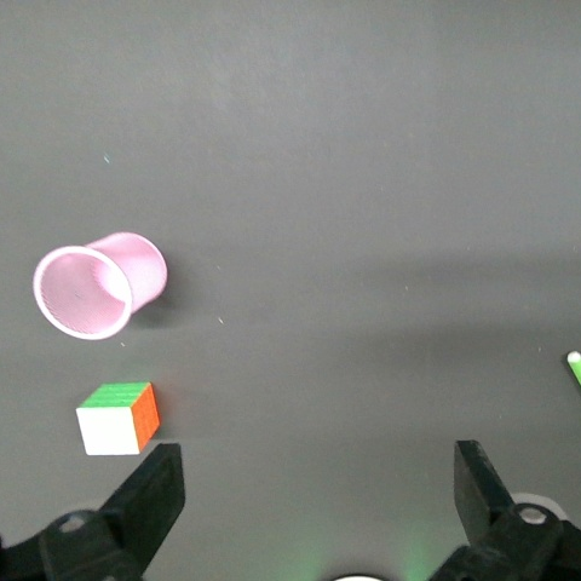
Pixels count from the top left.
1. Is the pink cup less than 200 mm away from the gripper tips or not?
no
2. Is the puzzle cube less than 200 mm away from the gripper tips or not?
no
